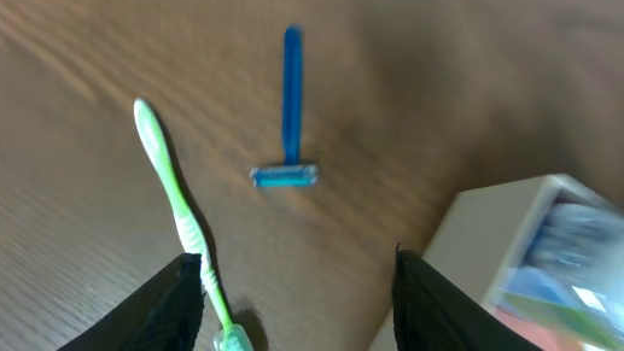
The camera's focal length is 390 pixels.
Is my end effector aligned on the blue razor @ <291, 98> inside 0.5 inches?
no
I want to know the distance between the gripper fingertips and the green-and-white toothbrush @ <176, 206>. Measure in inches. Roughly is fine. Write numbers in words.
six inches
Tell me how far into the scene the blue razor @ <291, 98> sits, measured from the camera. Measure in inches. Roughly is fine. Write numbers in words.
eleven inches
